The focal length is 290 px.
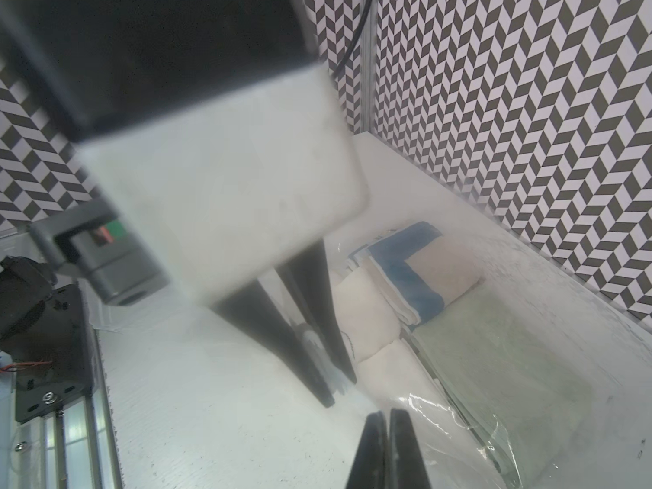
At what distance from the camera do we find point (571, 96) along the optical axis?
0.400 m

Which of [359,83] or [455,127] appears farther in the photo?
[359,83]

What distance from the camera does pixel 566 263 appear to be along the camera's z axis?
0.490 meters

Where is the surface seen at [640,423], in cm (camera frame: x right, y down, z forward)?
(42.1, 22.3, 33.8)

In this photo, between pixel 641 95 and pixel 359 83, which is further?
pixel 359 83

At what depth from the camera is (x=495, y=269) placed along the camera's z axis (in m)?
0.515

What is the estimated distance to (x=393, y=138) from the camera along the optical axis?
77.9cm

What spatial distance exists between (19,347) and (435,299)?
571mm

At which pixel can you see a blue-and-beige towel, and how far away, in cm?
(424,265), 51.6 cm

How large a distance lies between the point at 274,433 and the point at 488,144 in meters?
0.580

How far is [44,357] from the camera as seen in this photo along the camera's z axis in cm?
41.7

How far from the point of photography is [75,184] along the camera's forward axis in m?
0.609

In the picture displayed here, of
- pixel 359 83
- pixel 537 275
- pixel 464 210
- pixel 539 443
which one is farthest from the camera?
pixel 359 83

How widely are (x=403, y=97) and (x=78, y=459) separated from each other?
79.8 cm

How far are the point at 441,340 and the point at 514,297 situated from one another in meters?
0.174

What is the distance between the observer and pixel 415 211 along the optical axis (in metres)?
0.632

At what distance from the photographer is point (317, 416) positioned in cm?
36.2

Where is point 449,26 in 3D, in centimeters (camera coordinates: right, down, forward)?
(23.0, -37.4, 52.2)

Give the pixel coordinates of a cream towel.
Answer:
(361, 315)
